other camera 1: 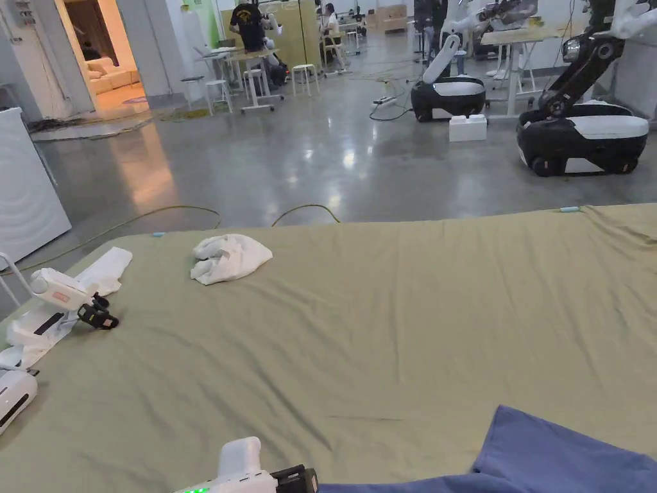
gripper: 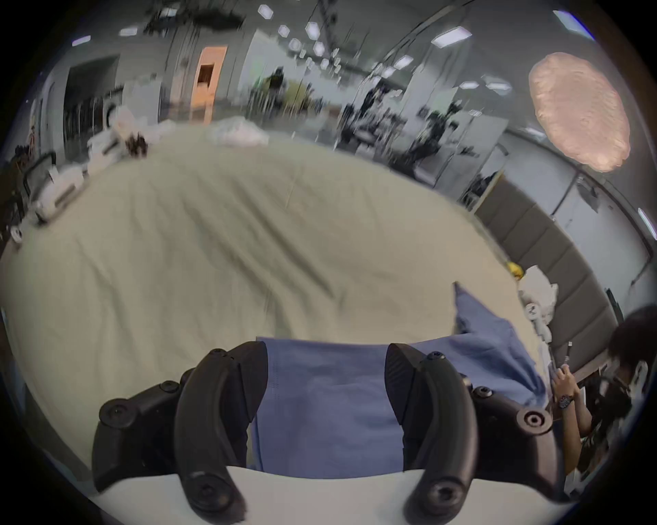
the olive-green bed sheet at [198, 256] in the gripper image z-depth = 8.1 in.
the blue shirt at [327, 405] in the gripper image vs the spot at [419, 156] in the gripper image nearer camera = The blue shirt at [327, 405] in the gripper image.
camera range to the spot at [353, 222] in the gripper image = 14.7 in.
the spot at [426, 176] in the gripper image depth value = 89.6 in.
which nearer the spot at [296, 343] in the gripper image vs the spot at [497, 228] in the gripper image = The spot at [296, 343] in the gripper image.
